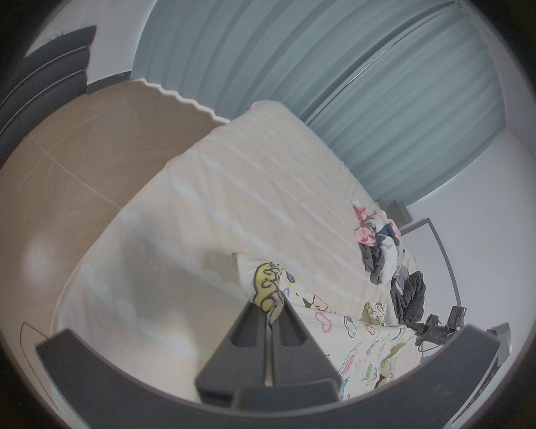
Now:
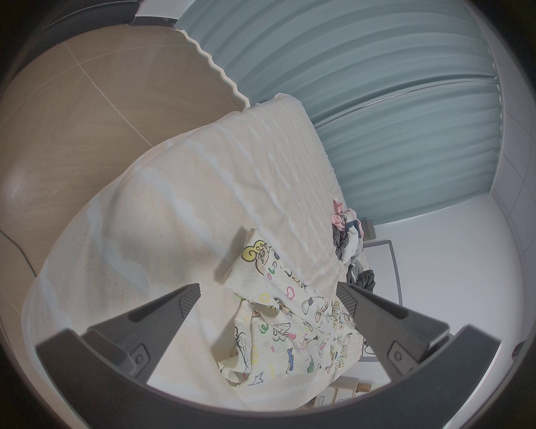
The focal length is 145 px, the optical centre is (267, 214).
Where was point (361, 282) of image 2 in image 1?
[410, 292]
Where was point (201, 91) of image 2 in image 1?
[173, 132]
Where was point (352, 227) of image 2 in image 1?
[385, 238]
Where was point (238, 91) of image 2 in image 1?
[217, 116]
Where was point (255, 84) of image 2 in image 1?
[229, 103]
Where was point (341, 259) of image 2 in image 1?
[379, 282]
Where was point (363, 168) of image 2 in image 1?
[376, 150]
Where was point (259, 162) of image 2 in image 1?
[194, 241]
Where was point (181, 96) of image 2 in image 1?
[152, 146]
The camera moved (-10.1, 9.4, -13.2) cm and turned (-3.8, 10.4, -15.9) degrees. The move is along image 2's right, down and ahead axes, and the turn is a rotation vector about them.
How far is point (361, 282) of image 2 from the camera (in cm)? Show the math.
Same point in image 1: (410, 292)
Lens distortion: too large to triangulate
Depth by eye: about 74.3 cm
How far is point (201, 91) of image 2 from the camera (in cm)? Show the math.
Same point in image 1: (173, 132)
Lens distortion: too large to triangulate
Depth by eye: about 73.7 cm
